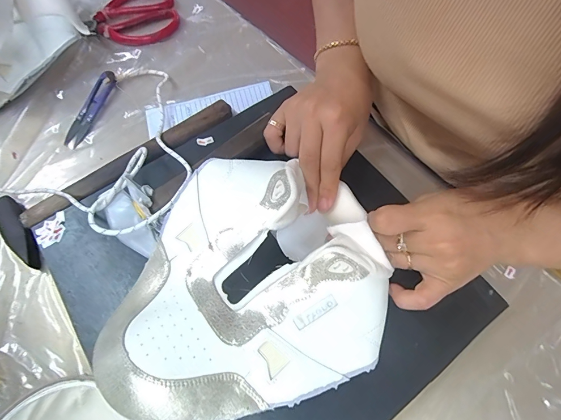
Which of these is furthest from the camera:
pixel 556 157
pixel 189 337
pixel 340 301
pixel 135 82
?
pixel 135 82

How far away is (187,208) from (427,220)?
18.8 centimetres

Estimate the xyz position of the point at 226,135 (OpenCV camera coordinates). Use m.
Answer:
(-0.057, -0.079, 0.360)

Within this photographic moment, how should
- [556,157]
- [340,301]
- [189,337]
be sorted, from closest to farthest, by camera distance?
[556,157], [189,337], [340,301]

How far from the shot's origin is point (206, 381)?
224 mm

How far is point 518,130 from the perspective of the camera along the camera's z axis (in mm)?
200

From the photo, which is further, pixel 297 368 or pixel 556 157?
pixel 297 368

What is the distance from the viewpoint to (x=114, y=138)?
0.379 m

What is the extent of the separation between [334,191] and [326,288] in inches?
3.55

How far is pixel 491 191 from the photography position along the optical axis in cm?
22.8

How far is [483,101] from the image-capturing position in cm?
20.9

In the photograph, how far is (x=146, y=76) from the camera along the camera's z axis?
412mm

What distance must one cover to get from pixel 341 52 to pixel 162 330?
0.291 meters

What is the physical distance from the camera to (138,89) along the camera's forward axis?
1.326 feet

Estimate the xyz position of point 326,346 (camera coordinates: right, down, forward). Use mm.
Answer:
(33, 100, 252)

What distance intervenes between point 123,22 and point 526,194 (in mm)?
491

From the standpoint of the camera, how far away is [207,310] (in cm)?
24.0

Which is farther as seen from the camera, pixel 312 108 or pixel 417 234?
pixel 312 108

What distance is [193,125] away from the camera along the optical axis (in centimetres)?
36.6

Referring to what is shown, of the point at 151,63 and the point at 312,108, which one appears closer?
the point at 312,108

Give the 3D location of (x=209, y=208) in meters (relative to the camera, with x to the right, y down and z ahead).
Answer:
(-0.058, -0.001, 0.280)

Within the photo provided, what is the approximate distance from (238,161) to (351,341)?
0.175 meters

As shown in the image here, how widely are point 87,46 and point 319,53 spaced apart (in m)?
0.300
